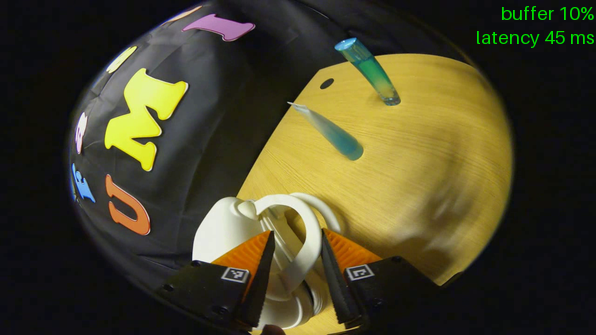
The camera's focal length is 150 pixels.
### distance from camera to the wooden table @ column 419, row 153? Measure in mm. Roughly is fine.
154

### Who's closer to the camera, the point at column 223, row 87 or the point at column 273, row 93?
point at column 223, row 87

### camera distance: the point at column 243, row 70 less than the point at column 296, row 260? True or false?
False

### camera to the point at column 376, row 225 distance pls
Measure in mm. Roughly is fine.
160

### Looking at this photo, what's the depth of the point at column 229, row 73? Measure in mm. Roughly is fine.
346

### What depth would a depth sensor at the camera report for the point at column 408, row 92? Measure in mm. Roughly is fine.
192

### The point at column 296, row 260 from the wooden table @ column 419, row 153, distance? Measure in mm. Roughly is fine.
212

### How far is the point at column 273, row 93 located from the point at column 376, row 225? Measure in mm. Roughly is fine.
513

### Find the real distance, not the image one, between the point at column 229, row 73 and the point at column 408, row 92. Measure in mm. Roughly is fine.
494

